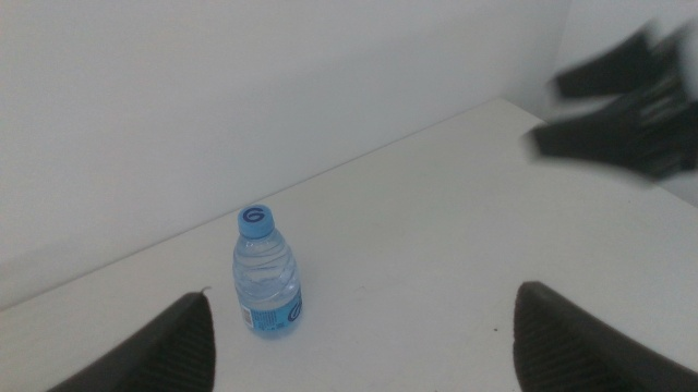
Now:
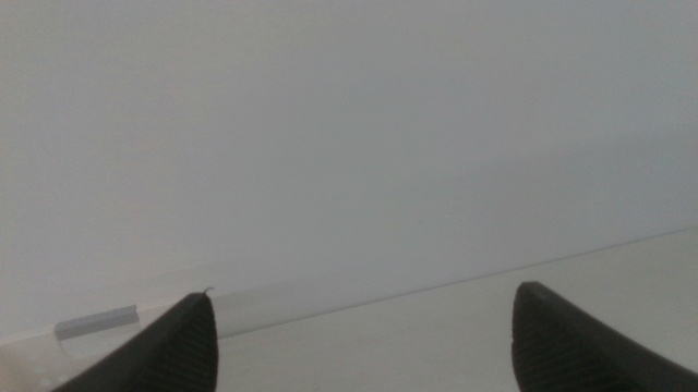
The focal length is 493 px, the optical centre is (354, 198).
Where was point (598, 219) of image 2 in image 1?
[378, 122]
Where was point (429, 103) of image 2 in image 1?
[184, 31]
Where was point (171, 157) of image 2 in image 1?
out of view
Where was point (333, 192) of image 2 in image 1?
[96, 140]
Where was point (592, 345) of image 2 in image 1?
on the gripper
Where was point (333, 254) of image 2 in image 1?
[116, 203]
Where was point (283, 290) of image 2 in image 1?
[67, 250]
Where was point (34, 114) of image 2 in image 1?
out of view
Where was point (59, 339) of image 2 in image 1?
out of view
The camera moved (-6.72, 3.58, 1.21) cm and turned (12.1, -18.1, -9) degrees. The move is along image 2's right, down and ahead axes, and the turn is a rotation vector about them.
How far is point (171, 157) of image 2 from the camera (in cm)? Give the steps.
Match in image 1: out of view, so can't triangulate
Estimated depth ≈ 51.2 cm
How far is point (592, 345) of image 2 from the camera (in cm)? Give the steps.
Match in image 1: it moves with the camera, so can't triangulate
Estimated depth ≈ 8.5 cm
